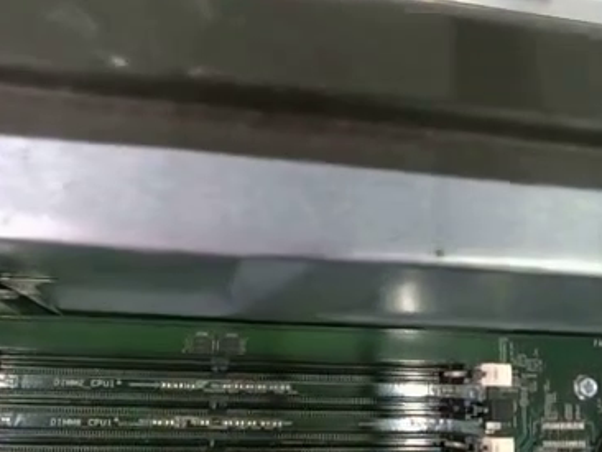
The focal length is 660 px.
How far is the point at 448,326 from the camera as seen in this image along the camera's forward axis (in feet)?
0.65

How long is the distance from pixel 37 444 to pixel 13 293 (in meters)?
0.04

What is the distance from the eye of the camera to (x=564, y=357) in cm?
20.9

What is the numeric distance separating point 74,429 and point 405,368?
96mm

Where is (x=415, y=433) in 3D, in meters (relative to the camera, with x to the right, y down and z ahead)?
(0.034, 0.061, 0.190)

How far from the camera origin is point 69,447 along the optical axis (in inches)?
6.73

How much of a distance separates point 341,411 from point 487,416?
0.137 ft

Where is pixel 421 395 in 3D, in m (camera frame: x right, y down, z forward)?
(0.036, 0.051, 0.193)

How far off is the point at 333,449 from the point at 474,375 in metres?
0.05

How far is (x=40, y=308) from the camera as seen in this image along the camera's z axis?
17.5cm

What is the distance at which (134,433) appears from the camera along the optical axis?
0.17 meters

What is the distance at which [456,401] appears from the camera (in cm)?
19.2

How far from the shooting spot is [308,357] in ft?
0.62

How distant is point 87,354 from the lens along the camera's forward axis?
0.582 ft

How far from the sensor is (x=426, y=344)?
19.6 cm

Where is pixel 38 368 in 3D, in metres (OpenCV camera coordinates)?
(-0.071, 0.039, 0.173)
